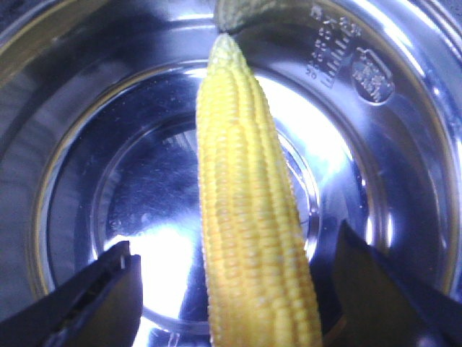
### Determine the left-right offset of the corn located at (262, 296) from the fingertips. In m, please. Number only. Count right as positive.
+0.010

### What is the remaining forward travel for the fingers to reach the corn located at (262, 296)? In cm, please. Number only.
1.7

